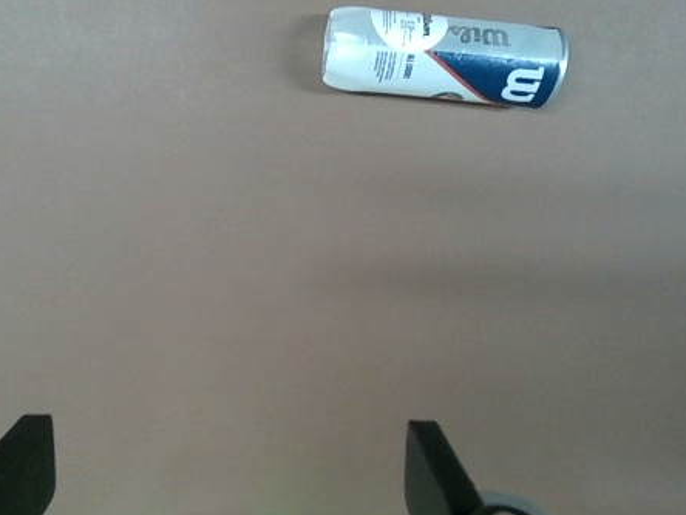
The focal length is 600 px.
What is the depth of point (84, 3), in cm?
58.8
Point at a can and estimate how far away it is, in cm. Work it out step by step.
Position in the image: (393, 51)
Edge pixels: (325, 45), (564, 69)
Apparent span = √((564 − 325)² + (69 − 45)²) = 240 px
Real span ≈ 21.4 cm
Depth = focal length × real span / apparent span = 600 × 21.4 / 240 = 53.5 cm
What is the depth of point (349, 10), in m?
0.540
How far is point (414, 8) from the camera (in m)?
0.587
